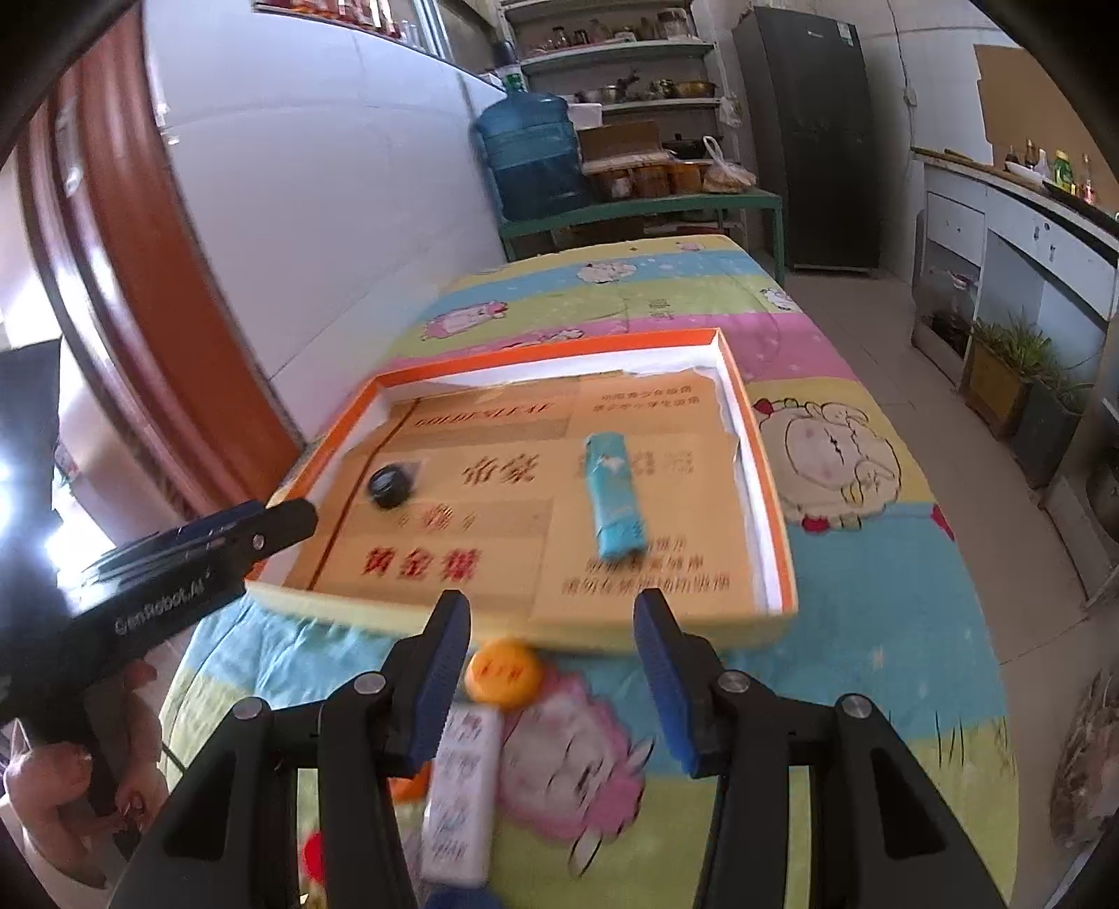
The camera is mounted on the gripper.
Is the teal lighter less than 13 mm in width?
no

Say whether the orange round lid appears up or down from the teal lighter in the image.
down

